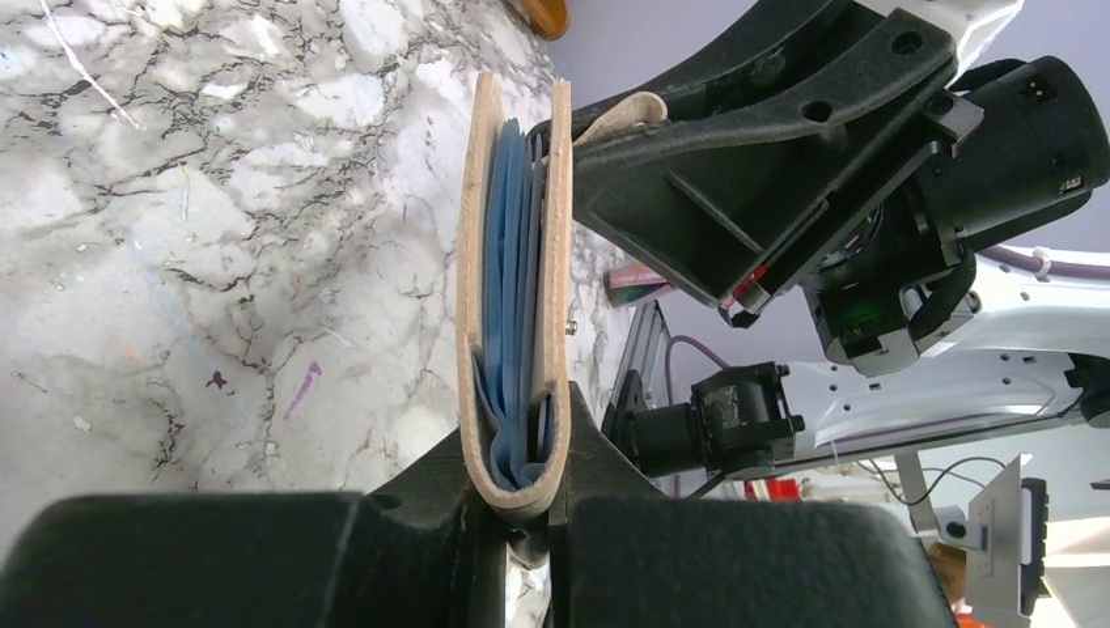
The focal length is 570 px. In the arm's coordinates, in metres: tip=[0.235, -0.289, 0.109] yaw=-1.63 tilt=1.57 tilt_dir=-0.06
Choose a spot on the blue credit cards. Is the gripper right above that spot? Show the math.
Blue credit cards: pixel (509, 236)
Going straight down, the gripper lands at: (267, 468)
Gap right in the picture ~ -0.057 m (measured parallel to the ground, though from here the point appears right of the landing spot)
Gap up in the picture ~ -0.012 m (measured parallel to the ground, though from here the point appears above the landing spot)
Picture right, in the arm's axes = (cos(yaw), sin(yaw)) = (cos(-1.63), sin(-1.63)) = (-0.059, -0.998)
Picture up, in the arm's axes = (-sin(yaw), cos(yaw)) = (0.998, -0.059)
Move = gap right * picture right + gap up * picture up = -0.057 * (-0.059, -0.998) + (-0.012) * (0.998, -0.059) = (-0.009, 0.058) m
Goal = tip + move = (0.235, -0.289) + (-0.009, 0.058) = (0.226, -0.231) m
Distance to move = sqrt((-0.009)**2 + 0.058**2) = 0.059 m
Lined up (within 0.02 m)? 0.059 >= 0.02, so no
